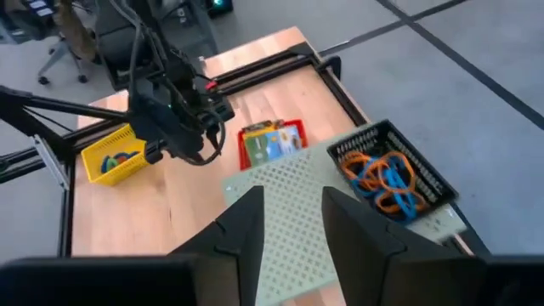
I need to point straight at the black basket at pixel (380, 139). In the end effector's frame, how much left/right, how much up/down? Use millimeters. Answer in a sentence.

It's 166 mm to the right and 83 mm down.

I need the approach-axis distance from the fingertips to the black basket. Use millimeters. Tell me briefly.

331 mm ahead.

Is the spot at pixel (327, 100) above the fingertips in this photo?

Yes.

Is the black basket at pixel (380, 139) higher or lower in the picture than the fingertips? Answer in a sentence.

The black basket at pixel (380, 139) is higher in the picture.

